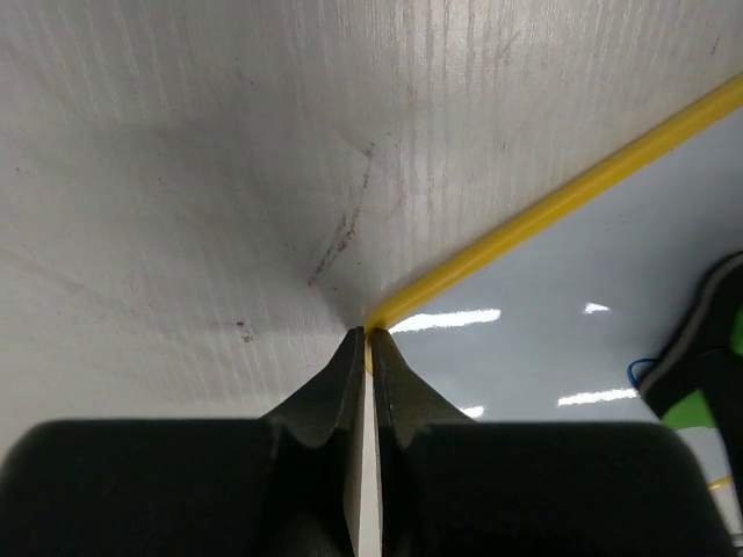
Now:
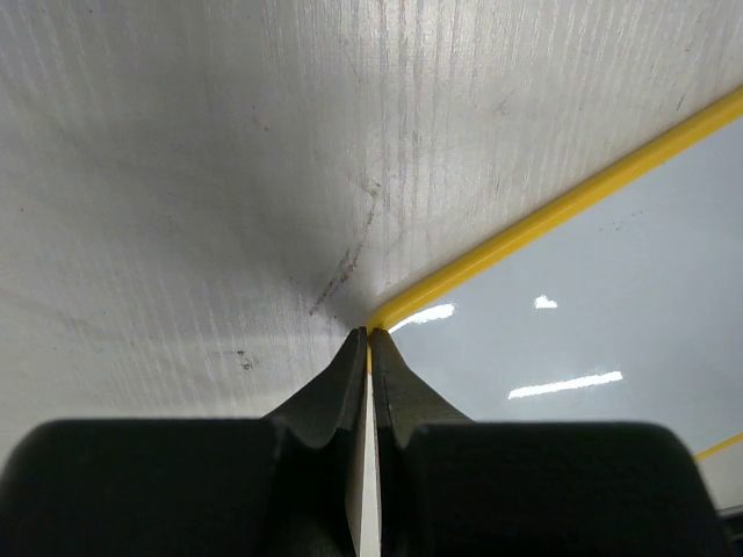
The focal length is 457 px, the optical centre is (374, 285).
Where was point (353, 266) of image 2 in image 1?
[351, 233]
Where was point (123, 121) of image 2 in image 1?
[108, 76]
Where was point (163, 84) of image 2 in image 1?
[144, 35]
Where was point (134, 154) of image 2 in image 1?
[121, 111]
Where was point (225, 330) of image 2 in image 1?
[223, 299]
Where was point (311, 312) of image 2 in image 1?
[310, 283]
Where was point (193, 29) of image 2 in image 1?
out of view
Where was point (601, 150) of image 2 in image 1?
[622, 103]
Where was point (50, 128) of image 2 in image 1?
[38, 84]
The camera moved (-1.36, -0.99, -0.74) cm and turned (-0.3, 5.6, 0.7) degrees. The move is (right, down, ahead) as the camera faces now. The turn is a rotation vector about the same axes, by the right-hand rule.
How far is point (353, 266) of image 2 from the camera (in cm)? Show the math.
Same point in image 1: (351, 233)
Lens distortion: small
With the camera's turn undone = (351, 233) rotated by (0.3, -5.6, -0.7) degrees = (305, 231)
Disparity in x = 305 − 353 = -48 px
Pixels from centre = 305 − 374 = -69 px
Depth = (focal length × move right − pixels from centre × move ahead) / disparity = (457 × (-1.36) − (-69) × (-0.74)) / (-48) = (-621.52 − 51.06) / (-48) = -672.58 / (-48) = 14.0 cm
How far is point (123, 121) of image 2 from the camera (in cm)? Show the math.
Same point in image 1: (108, 76)
Lens distortion: small
With the camera's turn undone = (108, 76) rotated by (0.3, -5.6, -0.7) degrees = (41, 63)
Disparity in x = 41 − 123 = -82 px
Pixels from centre = 41 − 374 = -333 px
Depth = (focal length × move right − pixels from centre × move ahead) / disparity = (457 × (-1.36) − (-333) × (-0.74)) / (-82) = (-621.52 − 246.42) / (-82) = -867.94 / (-82) = 10.6 cm
